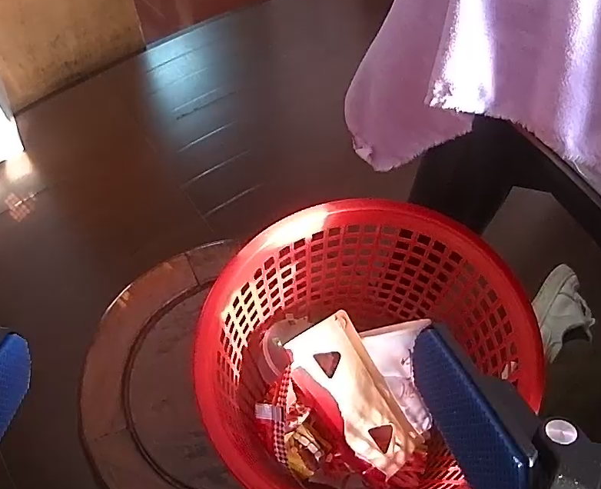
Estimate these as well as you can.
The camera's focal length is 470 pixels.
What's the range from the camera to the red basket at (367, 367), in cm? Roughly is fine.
32 centimeters
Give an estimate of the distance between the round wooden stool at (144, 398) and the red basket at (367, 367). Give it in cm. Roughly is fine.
22 centimeters
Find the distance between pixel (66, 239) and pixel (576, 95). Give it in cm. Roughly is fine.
103 centimeters
